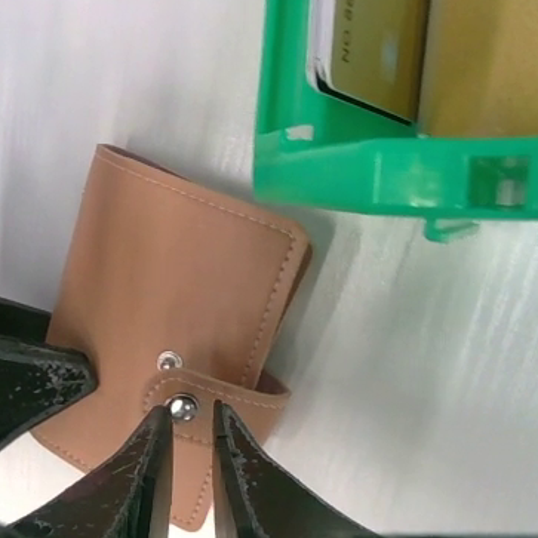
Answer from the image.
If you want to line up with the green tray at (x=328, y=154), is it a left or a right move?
right
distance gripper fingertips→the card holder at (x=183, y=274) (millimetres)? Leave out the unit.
43
